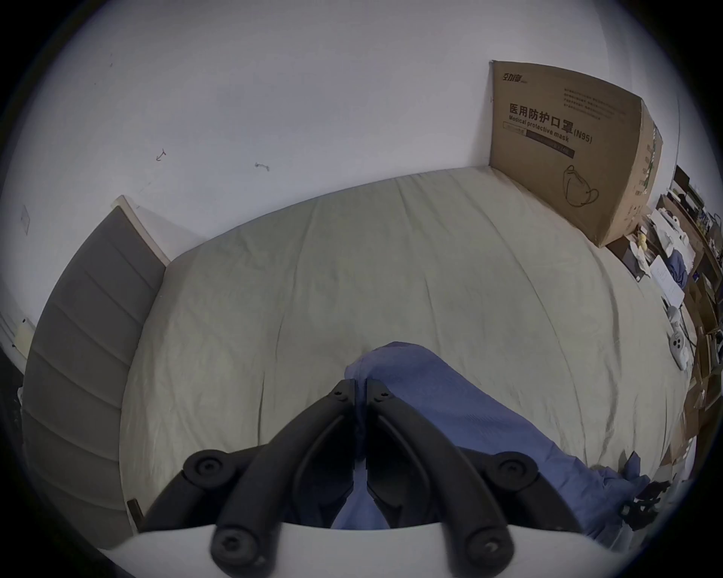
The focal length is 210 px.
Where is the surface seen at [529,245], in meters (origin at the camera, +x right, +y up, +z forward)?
(0.399, 0.107, 0.402)

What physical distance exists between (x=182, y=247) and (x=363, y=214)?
0.78m

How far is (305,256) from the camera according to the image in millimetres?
487

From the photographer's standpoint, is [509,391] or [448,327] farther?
[448,327]

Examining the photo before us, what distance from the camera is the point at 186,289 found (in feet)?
1.69

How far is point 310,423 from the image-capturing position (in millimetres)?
67

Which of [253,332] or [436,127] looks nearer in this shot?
[253,332]

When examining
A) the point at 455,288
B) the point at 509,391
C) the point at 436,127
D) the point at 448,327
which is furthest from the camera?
the point at 436,127

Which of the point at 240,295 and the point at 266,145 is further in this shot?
the point at 266,145

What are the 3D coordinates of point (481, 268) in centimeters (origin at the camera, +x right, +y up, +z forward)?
(23.7, 4.2, 38.0)

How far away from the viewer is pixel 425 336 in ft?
1.03

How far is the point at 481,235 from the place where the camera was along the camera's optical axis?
17.46 inches

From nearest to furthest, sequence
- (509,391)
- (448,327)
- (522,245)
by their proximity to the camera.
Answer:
(509,391), (448,327), (522,245)

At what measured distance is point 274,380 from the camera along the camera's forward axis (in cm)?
30.5

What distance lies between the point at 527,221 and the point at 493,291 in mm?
316

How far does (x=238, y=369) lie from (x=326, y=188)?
2.147 feet

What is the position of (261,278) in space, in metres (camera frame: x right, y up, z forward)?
(-0.238, 0.027, 0.468)

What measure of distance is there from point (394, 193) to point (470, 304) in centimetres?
44.9

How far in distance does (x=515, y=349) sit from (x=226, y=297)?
59.8cm

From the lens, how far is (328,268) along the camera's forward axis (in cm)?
44.9

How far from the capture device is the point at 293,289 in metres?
0.43

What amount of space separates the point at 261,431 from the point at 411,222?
53.7cm

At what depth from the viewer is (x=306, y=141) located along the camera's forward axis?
578mm
